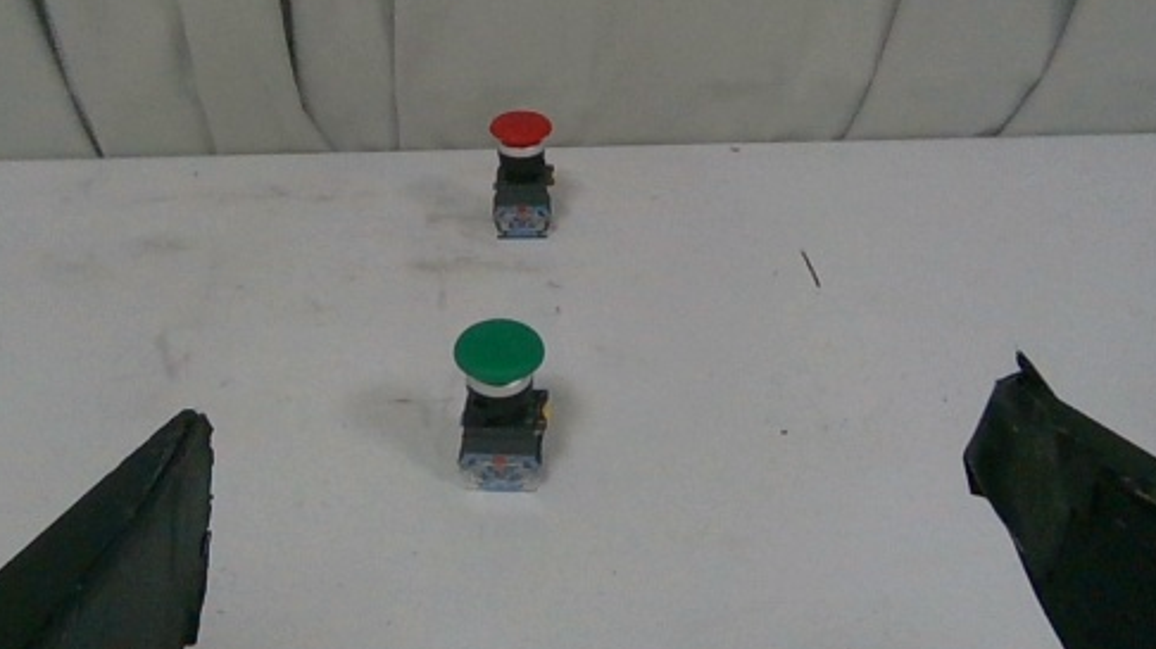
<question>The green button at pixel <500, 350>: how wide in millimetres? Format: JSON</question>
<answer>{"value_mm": 36}</answer>
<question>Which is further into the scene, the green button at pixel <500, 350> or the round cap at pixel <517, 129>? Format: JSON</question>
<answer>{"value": "round cap"}</answer>
